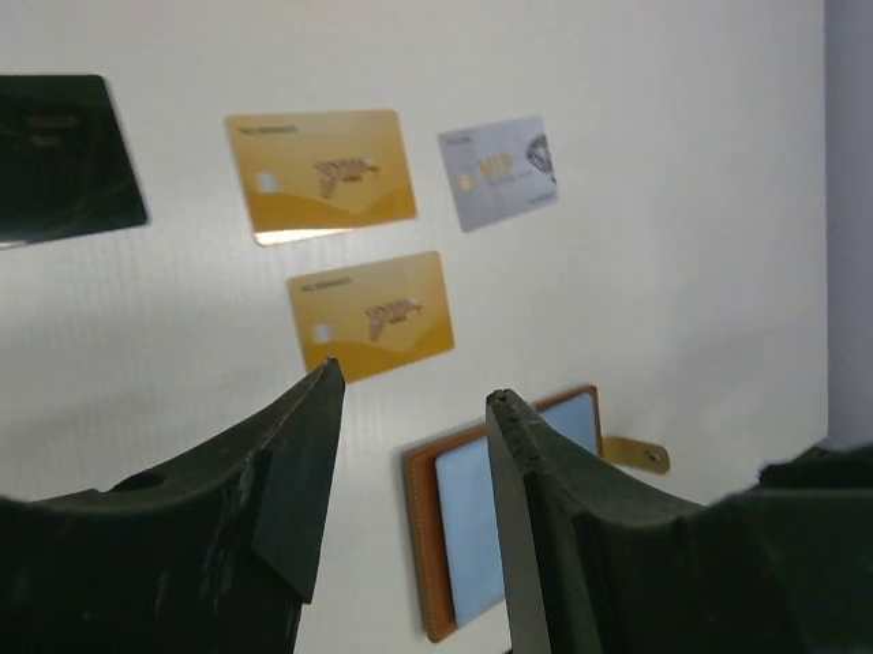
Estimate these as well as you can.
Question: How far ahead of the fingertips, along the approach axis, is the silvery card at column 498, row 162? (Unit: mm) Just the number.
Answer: 191

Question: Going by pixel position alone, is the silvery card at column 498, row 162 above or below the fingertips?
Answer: above

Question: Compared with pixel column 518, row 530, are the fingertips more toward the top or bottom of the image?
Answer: top

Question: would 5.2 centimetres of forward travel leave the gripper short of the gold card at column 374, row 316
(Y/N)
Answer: Y

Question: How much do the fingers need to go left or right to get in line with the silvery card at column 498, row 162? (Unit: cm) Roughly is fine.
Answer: right: 4

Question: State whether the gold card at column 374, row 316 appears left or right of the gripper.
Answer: left

